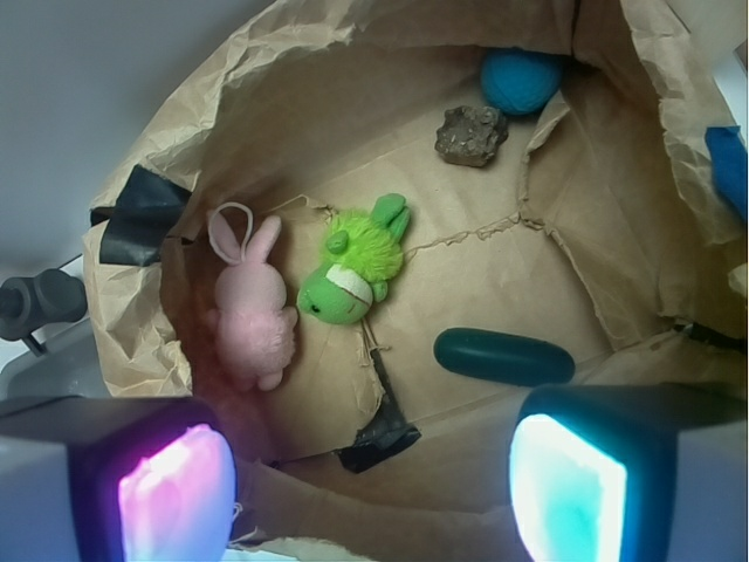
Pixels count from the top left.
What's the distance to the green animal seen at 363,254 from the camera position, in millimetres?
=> The green animal seen at 363,254 sits about 192 millimetres away.
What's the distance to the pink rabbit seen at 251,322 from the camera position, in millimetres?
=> The pink rabbit seen at 251,322 sits about 200 millimetres away.
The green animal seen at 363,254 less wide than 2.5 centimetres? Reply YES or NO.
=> NO
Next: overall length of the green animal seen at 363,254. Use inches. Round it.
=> I make the green animal seen at 363,254 about 3 inches.
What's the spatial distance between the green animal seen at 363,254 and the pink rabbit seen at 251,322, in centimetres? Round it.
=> About 7 centimetres apart.
